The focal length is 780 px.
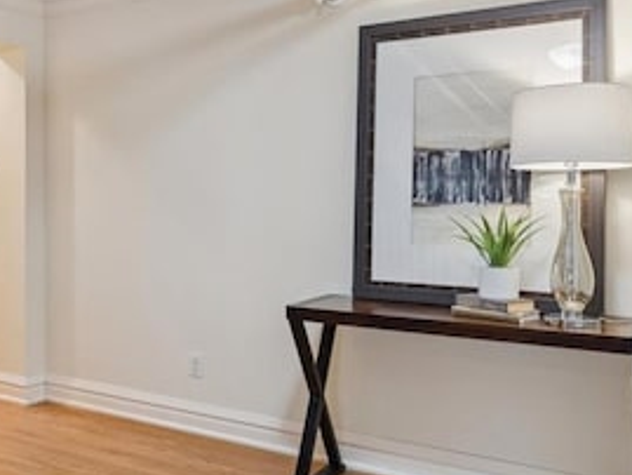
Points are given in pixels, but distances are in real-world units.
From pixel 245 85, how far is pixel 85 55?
1017mm

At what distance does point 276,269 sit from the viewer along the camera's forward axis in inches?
146

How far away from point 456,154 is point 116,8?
1951mm

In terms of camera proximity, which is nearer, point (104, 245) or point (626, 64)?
point (626, 64)

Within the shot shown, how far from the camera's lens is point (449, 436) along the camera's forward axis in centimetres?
344

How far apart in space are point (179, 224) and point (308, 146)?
801 millimetres

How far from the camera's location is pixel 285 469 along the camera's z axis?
352 centimetres

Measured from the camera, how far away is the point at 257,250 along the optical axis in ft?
12.3

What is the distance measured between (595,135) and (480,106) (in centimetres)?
63

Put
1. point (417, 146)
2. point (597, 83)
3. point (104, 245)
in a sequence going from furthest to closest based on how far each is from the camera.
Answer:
point (104, 245)
point (417, 146)
point (597, 83)

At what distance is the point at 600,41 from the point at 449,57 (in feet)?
1.75

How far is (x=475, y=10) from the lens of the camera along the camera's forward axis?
10.7 ft

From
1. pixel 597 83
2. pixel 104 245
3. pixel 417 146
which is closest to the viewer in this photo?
pixel 597 83

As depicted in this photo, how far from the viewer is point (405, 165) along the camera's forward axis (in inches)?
133

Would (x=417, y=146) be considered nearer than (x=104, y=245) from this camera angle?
Yes

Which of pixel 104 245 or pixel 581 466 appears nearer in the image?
pixel 581 466

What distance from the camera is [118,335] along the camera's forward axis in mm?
4097

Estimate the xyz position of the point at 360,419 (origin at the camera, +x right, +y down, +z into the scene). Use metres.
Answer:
(0.17, 0.79, 3.58)

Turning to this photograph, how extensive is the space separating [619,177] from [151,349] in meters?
2.28

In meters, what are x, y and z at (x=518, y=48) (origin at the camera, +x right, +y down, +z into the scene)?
(0.75, -0.74, 3.19)

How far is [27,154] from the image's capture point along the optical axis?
4.11m

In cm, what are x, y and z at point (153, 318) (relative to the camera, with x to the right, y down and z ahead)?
(-85, 42, 401)

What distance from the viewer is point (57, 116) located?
418 cm
